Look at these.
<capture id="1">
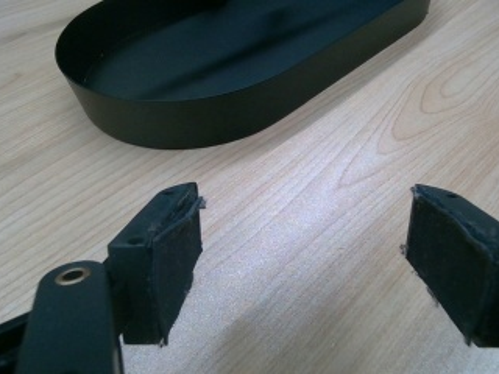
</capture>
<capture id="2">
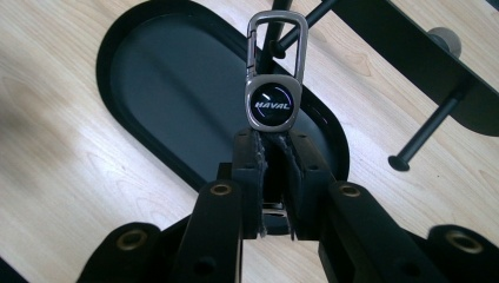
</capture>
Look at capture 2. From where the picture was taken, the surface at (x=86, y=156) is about 0.282 m away.
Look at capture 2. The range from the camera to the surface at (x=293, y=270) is 0.285 m.
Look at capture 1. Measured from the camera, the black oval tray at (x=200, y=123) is 0.169 m away.
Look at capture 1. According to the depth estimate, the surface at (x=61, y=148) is 0.190 m from the camera.
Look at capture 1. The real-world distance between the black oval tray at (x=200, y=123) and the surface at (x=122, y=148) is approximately 0.048 m.
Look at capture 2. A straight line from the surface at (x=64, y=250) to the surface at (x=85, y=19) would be 0.258 m long.
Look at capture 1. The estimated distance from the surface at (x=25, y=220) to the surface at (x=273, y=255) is 0.114 m.
